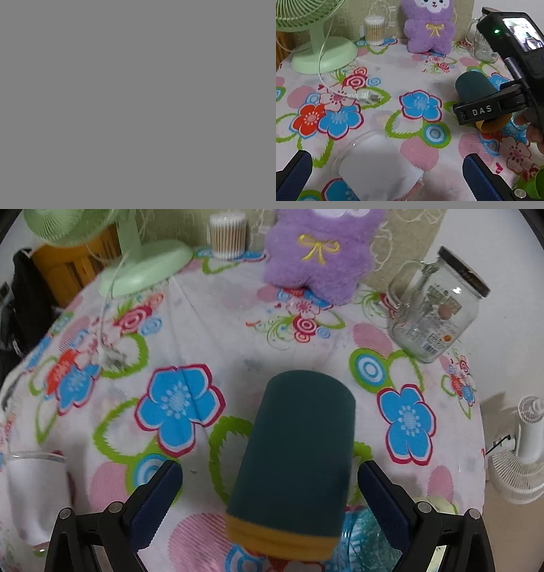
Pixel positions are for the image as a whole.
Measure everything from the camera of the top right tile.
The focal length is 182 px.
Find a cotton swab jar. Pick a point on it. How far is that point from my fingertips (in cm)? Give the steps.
Where the fingertips would meet: pixel (385, 147), depth ≈ 13.1 cm
Cotton swab jar: pixel (374, 30), depth ≈ 44.8 cm
Ahead = object depth - fingertip depth = 44.8 - 13.1 = 31.7 cm
Right of the fingertips ≈ -3.0 cm
Down from the fingertips ≈ -21.6 cm
Distance = √(ahead² + right² + down²) = √(31.7² + (-3.0)² + (-21.6)²) = 38.5 cm
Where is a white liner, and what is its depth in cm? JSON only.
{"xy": [381, 174], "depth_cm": 15.1}
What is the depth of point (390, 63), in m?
0.408
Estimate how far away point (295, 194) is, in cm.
8.2
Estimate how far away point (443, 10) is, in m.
0.388
